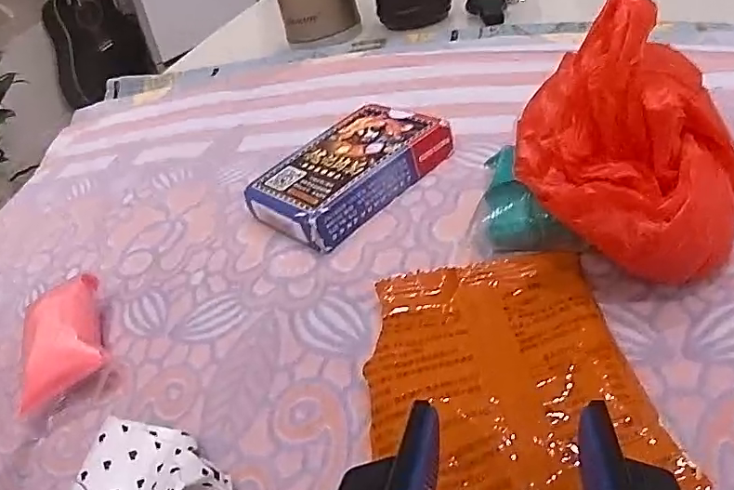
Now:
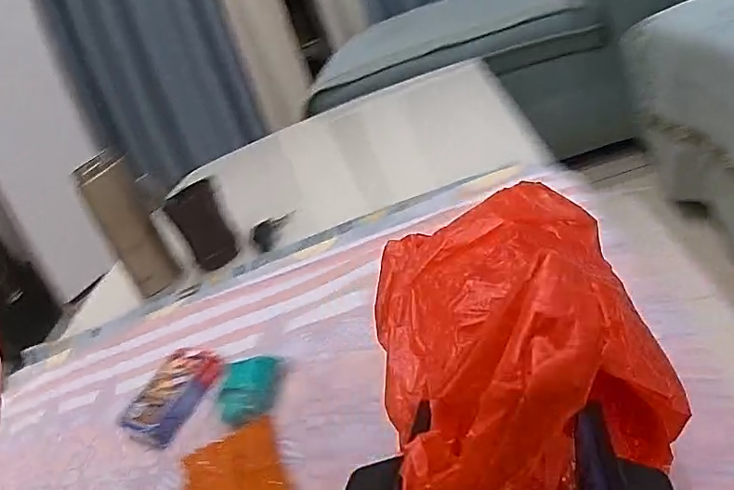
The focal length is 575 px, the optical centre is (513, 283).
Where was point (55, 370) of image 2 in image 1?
[144, 108]
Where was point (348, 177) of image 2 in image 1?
out of view
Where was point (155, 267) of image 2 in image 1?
[327, 5]
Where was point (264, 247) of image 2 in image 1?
[487, 20]
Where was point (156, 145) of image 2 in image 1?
out of view
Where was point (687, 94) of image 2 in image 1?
out of view
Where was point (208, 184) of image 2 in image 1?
out of view
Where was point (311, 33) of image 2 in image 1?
out of view
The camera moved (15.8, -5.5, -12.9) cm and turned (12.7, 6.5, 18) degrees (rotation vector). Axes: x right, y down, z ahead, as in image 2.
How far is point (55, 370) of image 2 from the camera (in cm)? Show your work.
In image 1: (144, 108)
Lens distortion: too large to triangulate
Depth: about 52.1 cm
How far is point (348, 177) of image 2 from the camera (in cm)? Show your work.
In image 1: out of view, so can't triangulate
Depth: about 72.3 cm
